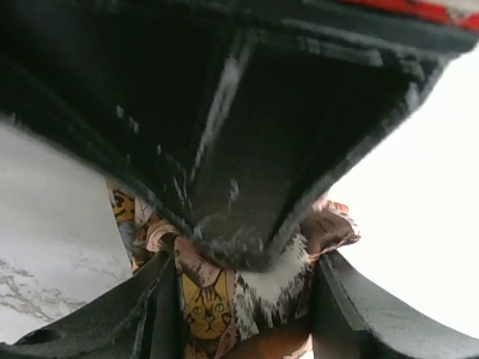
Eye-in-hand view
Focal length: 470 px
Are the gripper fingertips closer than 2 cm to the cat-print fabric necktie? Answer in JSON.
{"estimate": false}
